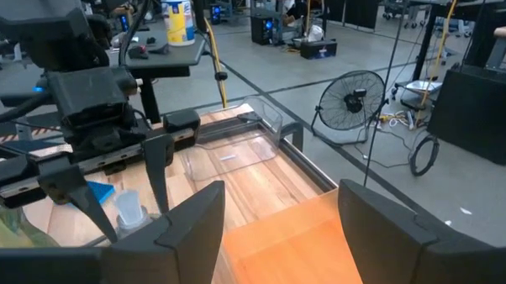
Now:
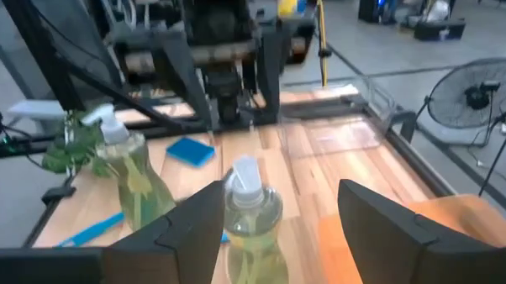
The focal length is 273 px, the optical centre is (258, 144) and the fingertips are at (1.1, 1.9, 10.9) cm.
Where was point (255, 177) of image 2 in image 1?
[136, 211]
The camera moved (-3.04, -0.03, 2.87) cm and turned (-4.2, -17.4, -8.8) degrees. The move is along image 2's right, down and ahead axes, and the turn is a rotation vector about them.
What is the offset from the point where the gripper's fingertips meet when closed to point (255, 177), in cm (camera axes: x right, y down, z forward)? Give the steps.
Same point in image 1: (136, 211)
Lens distortion: small
Without the rotation = (136, 211) rotated by (4.2, 17.4, 8.8) degrees = (220, 174)
Shift in x = 220 - 255 = -35 px
Pixels from centre = 220 - 258 = -38 px
Depth = (focal length × move right - pixels from centre × move ahead) / shift = (273 × (-3.04) - (-38) × 2.87) / (-35) = (-829.92 - (-109.06)) / (-35) = -720.86 / (-35) = 20.6 cm
Right of the camera = (x - centre x) × depth / focal length = (255 - 258) × 20.6 / 273 = -0.2 cm
Down from the camera = (y - centre y) × depth / focal length = (177 - 144) × 20.6 / 273 = 2.5 cm
From the fingertips = (right, down, depth) - fingertips = (-0.2, 2.5, 20.6) - (1.1, 1.9, 10.9) = (-1.3, 0.6, 9.7) cm
Between the fingers? no
